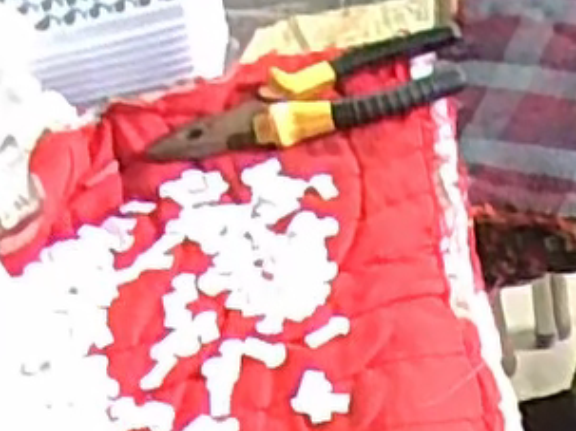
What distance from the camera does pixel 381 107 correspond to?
54.0 centimetres

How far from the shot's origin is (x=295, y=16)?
2.082ft

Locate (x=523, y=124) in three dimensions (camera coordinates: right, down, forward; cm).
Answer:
(17.8, -6.9, 89.7)

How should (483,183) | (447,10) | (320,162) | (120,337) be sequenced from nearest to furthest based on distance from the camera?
(120,337) → (320,162) → (483,183) → (447,10)

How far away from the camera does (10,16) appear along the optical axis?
56.1 centimetres

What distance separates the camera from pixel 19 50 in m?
0.551

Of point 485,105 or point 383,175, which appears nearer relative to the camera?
point 383,175

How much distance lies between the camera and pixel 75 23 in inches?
22.03

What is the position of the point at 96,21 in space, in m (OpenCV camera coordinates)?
(-0.087, -0.088, 0.557)

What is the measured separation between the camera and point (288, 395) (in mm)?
435

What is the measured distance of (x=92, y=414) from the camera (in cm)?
45.0

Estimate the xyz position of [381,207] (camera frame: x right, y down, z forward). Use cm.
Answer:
(3.9, -0.3, 49.9)

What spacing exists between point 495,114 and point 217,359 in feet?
1.633

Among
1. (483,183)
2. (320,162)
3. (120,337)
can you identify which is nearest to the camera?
(120,337)

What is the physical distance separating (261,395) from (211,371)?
0.023m

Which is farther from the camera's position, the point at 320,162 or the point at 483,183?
the point at 483,183

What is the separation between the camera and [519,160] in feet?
2.819

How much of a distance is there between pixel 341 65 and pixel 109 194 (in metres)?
0.122

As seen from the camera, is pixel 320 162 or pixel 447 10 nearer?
pixel 320 162

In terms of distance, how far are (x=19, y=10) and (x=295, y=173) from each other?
151 millimetres

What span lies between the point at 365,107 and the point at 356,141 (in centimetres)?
1.6

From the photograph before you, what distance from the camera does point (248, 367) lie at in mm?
450

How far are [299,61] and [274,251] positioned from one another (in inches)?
4.84
